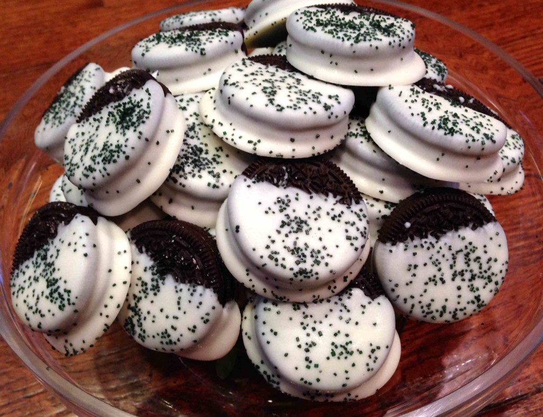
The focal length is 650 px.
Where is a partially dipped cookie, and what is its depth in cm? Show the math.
Pixel: (293, 230)
Edge pixels: (218, 217), (368, 243)
Size in the image = √((368 − 218)² + (243 − 217)²) = 152 px
True size ≈ 4.9 cm
Distance = focal length × true size ÷ size in the image = 650 × 4.9 ÷ 152 = 21.0 cm
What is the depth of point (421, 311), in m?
0.219
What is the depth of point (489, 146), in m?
0.213
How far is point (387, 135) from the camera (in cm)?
22.1
